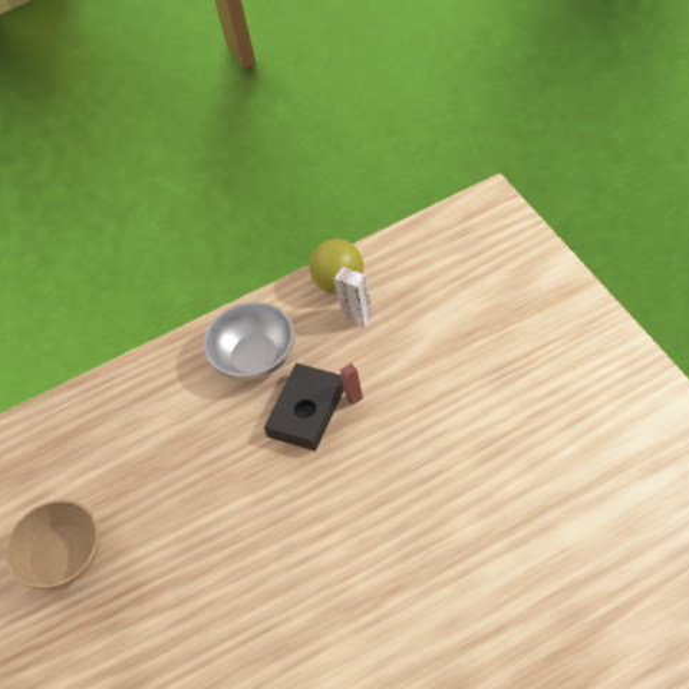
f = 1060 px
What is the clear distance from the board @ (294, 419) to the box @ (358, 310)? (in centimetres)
7.2
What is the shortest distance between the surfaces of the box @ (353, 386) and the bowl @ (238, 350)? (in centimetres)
6.7
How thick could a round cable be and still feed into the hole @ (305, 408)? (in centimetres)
2.2
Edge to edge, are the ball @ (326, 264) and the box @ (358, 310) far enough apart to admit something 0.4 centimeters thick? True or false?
true
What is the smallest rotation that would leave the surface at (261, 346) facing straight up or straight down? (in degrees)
0
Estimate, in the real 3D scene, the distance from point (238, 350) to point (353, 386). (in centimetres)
14.3
